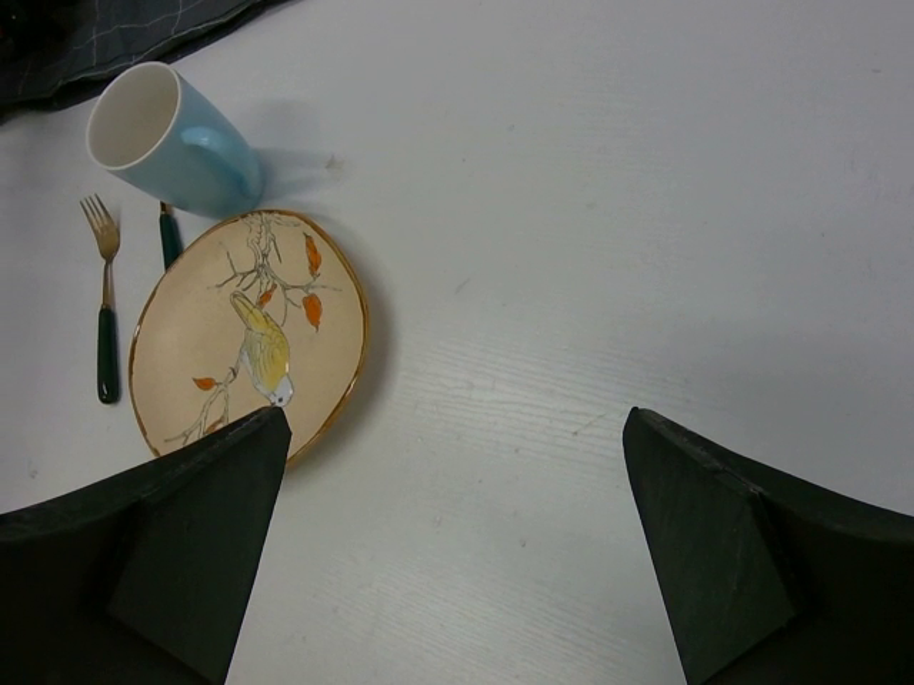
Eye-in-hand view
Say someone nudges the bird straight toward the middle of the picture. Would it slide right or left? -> right
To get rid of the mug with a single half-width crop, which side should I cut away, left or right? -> left
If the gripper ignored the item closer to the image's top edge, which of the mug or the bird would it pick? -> the bird
